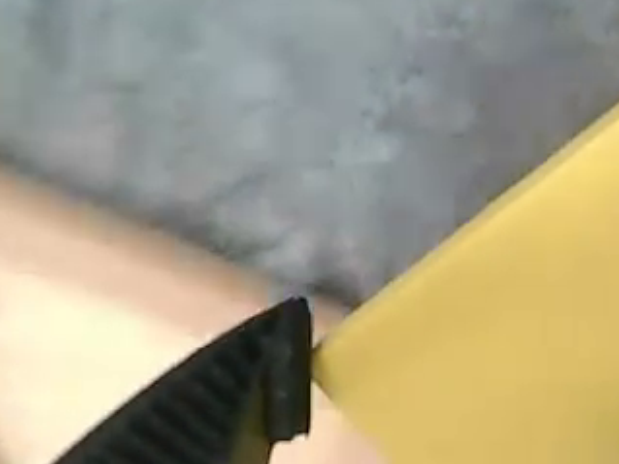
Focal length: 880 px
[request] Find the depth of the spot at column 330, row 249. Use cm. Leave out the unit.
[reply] 15.1
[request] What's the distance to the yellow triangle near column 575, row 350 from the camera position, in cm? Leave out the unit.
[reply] 11.5
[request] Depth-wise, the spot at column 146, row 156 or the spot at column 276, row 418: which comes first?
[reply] spot at column 276, row 418
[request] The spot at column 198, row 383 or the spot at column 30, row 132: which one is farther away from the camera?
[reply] spot at column 30, row 132
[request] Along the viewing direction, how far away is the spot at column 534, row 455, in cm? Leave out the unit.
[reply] 12.1
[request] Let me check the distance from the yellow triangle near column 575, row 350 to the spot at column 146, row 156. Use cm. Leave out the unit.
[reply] 7.4
